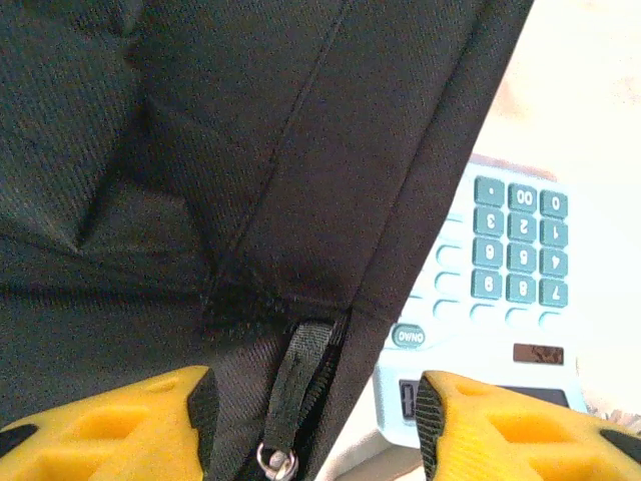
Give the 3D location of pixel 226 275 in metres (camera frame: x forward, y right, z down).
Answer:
(0.115, -0.025, 0.009)

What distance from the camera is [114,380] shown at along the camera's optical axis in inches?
4.42

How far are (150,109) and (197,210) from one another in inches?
1.12

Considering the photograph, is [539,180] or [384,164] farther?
[539,180]

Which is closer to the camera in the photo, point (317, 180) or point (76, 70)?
point (76, 70)

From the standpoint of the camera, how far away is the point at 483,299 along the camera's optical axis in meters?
0.205

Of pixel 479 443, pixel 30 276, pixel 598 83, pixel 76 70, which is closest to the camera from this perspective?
pixel 479 443

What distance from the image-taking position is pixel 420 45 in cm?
12.1

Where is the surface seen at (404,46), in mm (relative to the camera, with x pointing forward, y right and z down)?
(120, 28, -61)

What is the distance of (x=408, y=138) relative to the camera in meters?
0.123

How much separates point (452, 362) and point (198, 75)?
0.171 metres

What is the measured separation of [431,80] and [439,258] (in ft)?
0.335

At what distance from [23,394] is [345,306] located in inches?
3.69

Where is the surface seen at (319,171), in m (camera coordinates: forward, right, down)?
(0.119, 0.002, -0.022)

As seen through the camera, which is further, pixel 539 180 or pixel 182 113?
pixel 539 180

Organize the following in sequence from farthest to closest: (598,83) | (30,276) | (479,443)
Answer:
1. (598,83)
2. (30,276)
3. (479,443)

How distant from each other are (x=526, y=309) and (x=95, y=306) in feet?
0.667

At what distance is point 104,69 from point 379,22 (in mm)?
79

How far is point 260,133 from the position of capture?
0.372ft

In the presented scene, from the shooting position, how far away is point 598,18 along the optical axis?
24.8 cm

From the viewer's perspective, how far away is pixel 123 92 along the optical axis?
3.44 inches

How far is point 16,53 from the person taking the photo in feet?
0.258

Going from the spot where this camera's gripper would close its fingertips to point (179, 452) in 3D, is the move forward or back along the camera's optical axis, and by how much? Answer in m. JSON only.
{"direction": "back", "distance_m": 0.023}

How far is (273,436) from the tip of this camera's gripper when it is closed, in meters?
0.036

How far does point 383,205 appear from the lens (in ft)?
0.404

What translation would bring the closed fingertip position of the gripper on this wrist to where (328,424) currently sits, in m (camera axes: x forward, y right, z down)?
(0.025, 0.003, 0.020)

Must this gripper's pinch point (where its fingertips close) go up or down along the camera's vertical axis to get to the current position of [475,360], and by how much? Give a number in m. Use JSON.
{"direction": "down", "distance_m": 0.025}
